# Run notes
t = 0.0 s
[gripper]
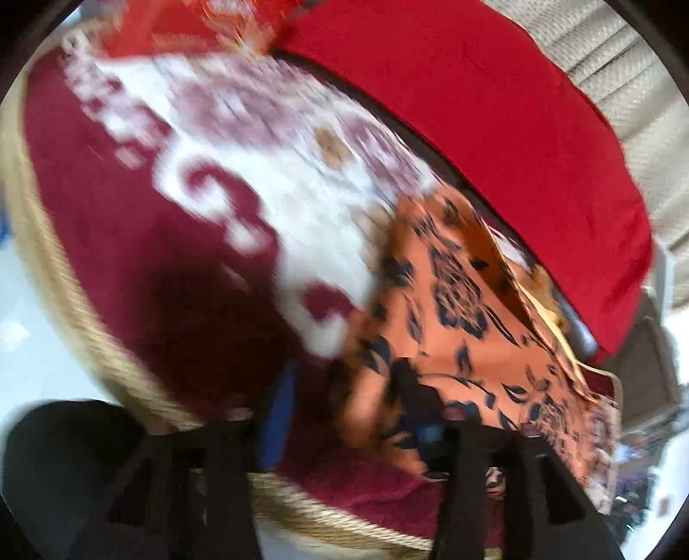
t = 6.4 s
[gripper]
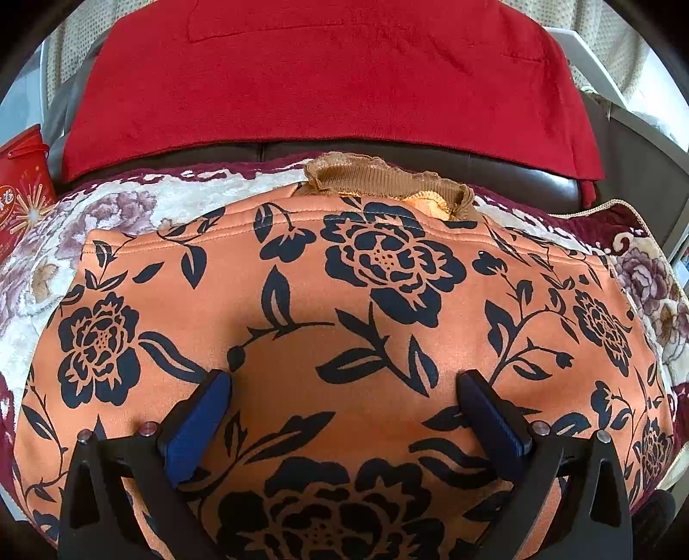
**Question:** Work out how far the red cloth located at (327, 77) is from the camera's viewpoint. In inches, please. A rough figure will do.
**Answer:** 11

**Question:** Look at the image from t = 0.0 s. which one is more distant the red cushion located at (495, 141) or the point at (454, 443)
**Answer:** red cushion located at (495, 141)

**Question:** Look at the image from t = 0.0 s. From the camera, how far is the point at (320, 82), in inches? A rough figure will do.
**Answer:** 12

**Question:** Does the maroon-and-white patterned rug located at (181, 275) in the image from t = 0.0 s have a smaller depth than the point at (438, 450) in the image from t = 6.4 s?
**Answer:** nope

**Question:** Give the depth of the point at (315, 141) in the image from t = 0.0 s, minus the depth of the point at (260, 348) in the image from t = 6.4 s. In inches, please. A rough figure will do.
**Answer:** 4

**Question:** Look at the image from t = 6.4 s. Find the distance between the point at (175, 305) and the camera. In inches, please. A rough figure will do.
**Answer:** 4

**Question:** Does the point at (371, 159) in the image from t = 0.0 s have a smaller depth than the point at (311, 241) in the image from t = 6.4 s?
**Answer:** nope

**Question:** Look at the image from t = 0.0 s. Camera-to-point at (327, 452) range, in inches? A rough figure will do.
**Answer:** 4

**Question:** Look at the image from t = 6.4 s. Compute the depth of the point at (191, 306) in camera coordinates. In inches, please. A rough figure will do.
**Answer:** 4

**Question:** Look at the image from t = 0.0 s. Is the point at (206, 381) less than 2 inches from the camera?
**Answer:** nope

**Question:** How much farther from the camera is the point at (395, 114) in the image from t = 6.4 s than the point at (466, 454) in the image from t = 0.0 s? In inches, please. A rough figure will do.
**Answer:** 10

